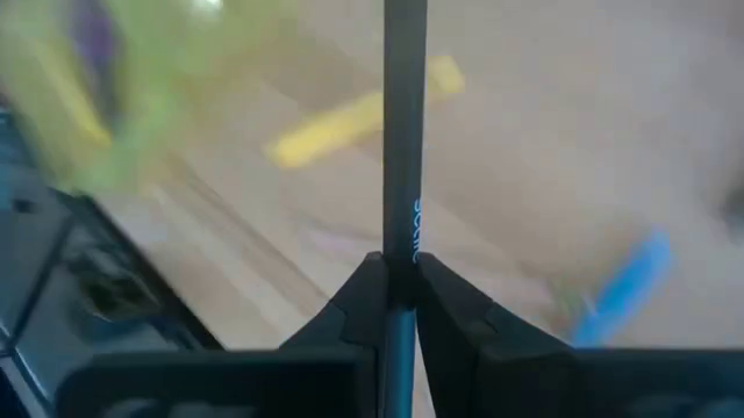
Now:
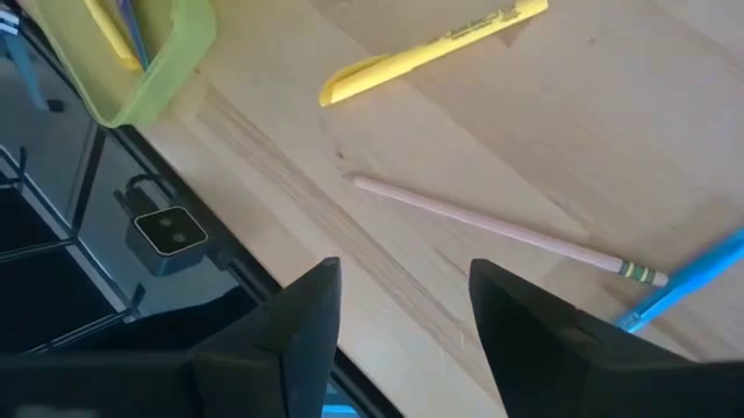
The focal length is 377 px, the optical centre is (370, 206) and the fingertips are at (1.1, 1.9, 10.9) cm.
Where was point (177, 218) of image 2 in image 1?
[125, 285]
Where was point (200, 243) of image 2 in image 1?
[146, 309]
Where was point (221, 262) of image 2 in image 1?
[168, 333]
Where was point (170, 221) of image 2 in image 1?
[117, 287]
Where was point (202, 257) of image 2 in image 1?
[146, 325]
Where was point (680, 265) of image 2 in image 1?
[599, 284]
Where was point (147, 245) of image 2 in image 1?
[87, 309]
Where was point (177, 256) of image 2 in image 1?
[118, 320]
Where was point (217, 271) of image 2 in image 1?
[162, 342]
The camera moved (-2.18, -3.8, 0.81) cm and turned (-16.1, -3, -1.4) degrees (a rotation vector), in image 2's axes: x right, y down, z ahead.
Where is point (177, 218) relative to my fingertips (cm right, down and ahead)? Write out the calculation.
Match in image 1: (125, 285)
Lens distortion: small
Without the rotation = (125, 285) rotated by (16.1, 3, 1.4) degrees = (155, 172)
Parallax in y = 172 − 218 = -46 px
Pixels from centre = 172 − 206 = -34 px
Depth = (focal length × move down − pixels from centre × move ahead) / parallax = (377 × (-3.8) − (-34) × 0.81) / (-46) = (-1432.6 − (-27.54)) / (-46) = -1405.06 / (-46) = 30.5 cm
Right of the camera ≈ -15.9 cm
Down from the camera ≈ 1.0 cm
Offset = (right, down, depth) − fingertips = (-15.9, 1.0, 30.5) − (1.1, 1.9, 10.9) = (-17.0, -0.9, 19.6) cm
Between the fingers? no
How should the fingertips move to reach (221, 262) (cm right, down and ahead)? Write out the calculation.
Match in image 1: (168, 333)
Lens distortion: small
Without the rotation = (168, 333) rotated by (16.1, 3, 1.4) degrees = (200, 217)
Parallax in y = 217 − 262 = -45 px
Pixels from centre = 217 − 206 = 11 px
Depth = (focal length × move down − pixels from centre × move ahead) / parallax = (377 × (-3.8) − 11 × 0.81) / (-45) = (-1432.6 − 8.91) / (-45) = -1441.51 / (-45) = 32.0 cm
Right of the camera ≈ -12.8 cm
Down from the camera ≈ 4.8 cm
Offset = (right, down, depth) − fingertips = (-12.8, 4.8, 32.0) − (1.1, 1.9, 10.9) = (-13.9, 2.9, 21.1) cm
Between the fingers? no
